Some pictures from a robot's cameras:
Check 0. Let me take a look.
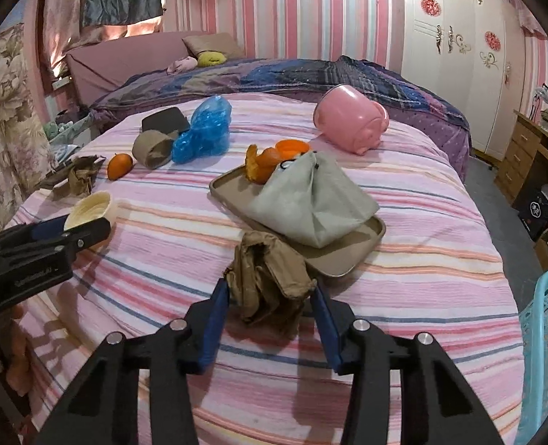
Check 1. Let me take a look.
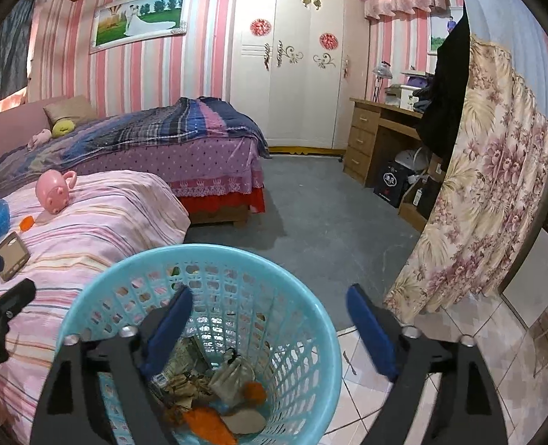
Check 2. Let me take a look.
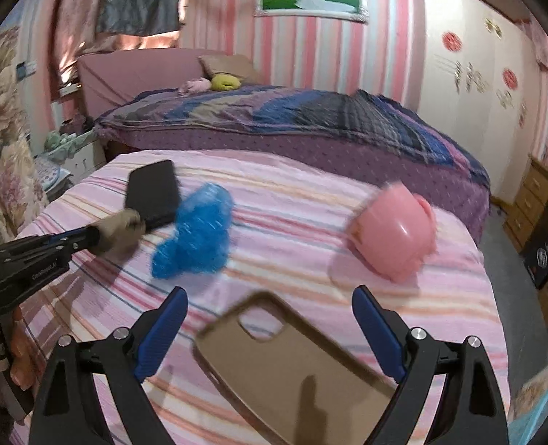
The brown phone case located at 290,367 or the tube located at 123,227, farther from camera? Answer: The tube is farther.
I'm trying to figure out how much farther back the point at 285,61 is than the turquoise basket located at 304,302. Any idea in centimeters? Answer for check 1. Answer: Around 166.8 cm, I think.
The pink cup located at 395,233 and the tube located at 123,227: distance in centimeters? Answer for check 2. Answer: About 24.5 cm, straight-line.
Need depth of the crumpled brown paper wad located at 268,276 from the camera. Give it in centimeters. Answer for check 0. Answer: Roughly 10.8 cm from the viewpoint.
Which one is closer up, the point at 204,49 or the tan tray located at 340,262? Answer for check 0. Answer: Should be the tan tray located at 340,262.
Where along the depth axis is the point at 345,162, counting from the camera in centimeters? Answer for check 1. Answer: I'd say 205.9 cm.
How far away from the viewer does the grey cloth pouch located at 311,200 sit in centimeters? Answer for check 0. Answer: About 15.8 cm from the camera.
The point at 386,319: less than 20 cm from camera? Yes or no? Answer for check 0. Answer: yes
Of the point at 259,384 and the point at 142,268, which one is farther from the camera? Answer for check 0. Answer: Looks like the point at 142,268.
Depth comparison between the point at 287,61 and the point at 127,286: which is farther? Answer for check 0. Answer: I think the point at 287,61.
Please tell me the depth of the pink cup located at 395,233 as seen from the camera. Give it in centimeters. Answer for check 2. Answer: 16.3 cm, roughly.
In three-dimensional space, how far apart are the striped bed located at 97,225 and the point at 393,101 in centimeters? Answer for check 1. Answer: Roughly 226.5 cm in a straight line.
